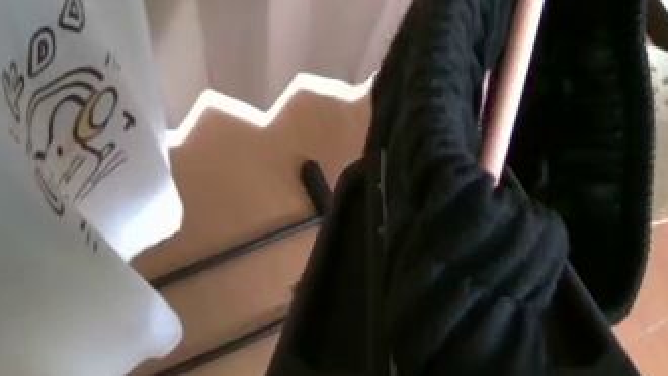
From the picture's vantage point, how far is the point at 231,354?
49.38 inches

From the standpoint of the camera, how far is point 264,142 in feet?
4.79

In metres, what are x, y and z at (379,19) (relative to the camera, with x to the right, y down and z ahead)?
(0.087, -0.323, 1.260)

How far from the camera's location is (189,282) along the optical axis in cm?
130.0

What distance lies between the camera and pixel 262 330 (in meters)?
1.28

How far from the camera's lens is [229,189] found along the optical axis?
55.13 inches

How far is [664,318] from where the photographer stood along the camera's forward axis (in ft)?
4.94

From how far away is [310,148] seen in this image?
4.806 feet

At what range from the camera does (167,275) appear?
1.30m

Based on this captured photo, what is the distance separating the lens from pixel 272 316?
128.8 centimetres
